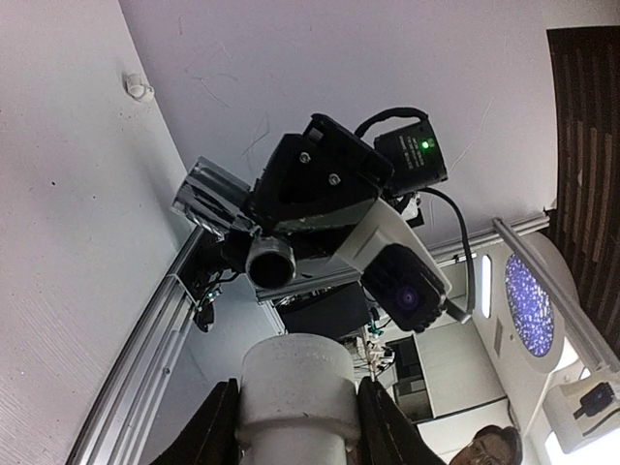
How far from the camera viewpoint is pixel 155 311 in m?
0.498

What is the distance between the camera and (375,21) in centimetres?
60.5

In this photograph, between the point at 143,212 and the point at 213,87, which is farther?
the point at 213,87

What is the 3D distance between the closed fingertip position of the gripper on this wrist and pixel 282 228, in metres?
0.073

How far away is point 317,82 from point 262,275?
64.2 centimetres

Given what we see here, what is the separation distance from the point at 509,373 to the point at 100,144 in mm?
5226

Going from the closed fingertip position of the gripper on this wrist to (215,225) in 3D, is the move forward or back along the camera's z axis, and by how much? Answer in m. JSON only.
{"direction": "forward", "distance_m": 0.052}

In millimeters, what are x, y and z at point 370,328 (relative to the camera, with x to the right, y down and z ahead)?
(671, 997, 3080)

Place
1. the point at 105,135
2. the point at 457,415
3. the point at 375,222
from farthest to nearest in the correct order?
the point at 457,415, the point at 105,135, the point at 375,222

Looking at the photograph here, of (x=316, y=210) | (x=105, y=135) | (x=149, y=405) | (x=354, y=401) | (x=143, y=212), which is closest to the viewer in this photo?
(x=354, y=401)

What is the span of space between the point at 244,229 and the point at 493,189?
830mm

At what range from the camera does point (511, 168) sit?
73.9 centimetres

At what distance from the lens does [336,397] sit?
0.080 m

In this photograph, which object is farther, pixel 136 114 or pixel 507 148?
pixel 507 148

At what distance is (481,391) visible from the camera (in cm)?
425.6

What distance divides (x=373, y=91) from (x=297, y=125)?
0.189 meters

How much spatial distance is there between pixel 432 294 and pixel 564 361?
3279 mm

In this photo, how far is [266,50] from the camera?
652mm

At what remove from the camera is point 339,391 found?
8.3cm

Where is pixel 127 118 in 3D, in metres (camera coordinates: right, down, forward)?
(-0.337, -0.209, 0.553)

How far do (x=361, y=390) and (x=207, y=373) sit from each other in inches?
23.59

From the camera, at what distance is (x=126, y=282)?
0.464 metres

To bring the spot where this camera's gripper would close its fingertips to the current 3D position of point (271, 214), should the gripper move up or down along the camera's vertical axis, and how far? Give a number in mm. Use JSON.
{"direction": "up", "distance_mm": 57}

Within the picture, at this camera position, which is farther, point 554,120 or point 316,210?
point 554,120

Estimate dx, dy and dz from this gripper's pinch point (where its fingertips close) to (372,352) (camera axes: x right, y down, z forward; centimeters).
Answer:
(61.6, 104.2, 260.8)

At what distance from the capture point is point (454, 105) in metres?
0.679

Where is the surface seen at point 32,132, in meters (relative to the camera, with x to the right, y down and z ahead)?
(-0.361, -0.127, 0.327)
